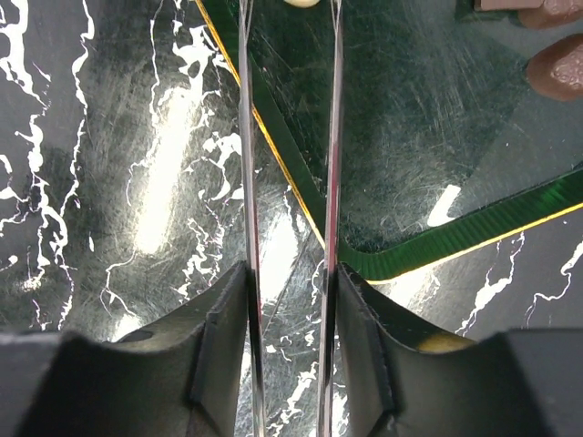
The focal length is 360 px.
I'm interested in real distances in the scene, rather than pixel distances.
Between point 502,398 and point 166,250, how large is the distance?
226 mm

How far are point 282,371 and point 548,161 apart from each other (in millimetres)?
222

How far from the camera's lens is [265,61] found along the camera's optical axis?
0.189 metres

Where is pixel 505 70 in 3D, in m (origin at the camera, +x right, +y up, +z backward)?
(0.110, 0.080, -0.185)

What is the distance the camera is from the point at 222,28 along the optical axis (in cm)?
17.1

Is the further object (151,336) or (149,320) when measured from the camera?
(149,320)

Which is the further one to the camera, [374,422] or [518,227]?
[518,227]

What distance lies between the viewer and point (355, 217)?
21.7cm

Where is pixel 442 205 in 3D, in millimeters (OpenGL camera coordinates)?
(88, 10, -212)

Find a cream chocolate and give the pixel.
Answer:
(301, 3)

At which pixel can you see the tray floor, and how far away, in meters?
(409,118), 0.195 meters

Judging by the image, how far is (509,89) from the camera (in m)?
0.188

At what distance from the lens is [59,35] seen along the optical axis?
0.627 ft

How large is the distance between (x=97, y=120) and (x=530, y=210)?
0.253 metres

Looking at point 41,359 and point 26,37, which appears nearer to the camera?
point 41,359

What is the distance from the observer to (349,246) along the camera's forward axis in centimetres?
22.3

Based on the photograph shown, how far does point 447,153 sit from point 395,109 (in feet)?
0.129

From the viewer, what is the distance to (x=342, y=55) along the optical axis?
18.4 cm

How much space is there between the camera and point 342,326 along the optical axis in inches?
4.61
